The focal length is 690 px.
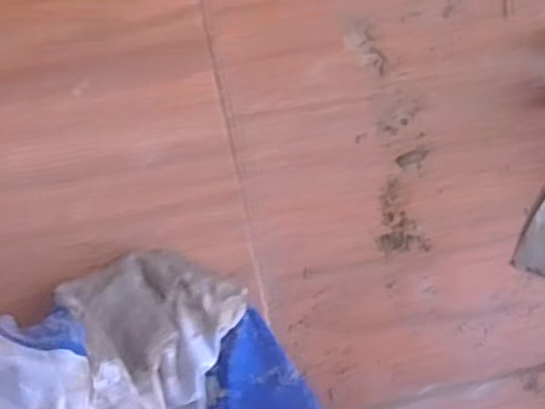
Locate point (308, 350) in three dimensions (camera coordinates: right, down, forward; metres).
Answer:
(0.028, 0.106, 0.492)

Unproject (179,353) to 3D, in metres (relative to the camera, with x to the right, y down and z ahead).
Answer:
(-0.060, 0.101, 0.462)

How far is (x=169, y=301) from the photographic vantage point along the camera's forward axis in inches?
18.55

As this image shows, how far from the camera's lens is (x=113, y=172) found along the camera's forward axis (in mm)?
504

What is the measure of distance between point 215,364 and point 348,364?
0.316 feet

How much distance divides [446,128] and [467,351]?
0.17 metres

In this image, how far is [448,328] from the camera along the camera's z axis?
49.3 centimetres

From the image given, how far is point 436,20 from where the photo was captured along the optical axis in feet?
1.66

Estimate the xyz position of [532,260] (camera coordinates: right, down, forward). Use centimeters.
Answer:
(19.5, 4.1, 49.2)

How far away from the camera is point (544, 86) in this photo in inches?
19.56

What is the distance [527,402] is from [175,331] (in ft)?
0.87

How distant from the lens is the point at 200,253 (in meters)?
0.50

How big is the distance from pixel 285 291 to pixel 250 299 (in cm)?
2.6

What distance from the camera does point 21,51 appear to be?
1.643 ft

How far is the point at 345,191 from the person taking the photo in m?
0.50

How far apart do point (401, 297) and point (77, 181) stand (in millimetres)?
241

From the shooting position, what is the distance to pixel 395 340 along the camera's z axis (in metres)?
0.49

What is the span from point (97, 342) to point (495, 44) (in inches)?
13.54
